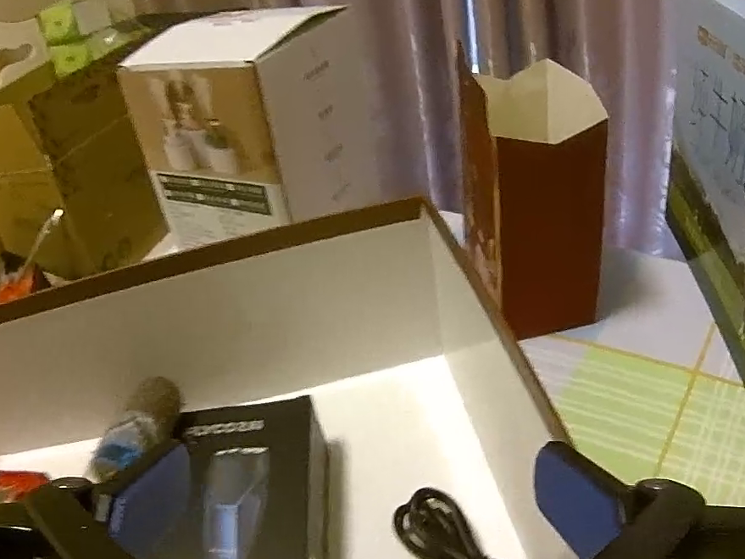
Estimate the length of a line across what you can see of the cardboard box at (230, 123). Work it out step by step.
Real size ≈ 19.0 cm
Edges: (141, 145), (374, 90)
Apparent size = √((374 - 141)² + (145 - 90)²) = 239 px
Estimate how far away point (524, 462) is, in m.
0.257
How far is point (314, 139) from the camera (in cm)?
44.4
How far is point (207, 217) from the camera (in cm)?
48.1
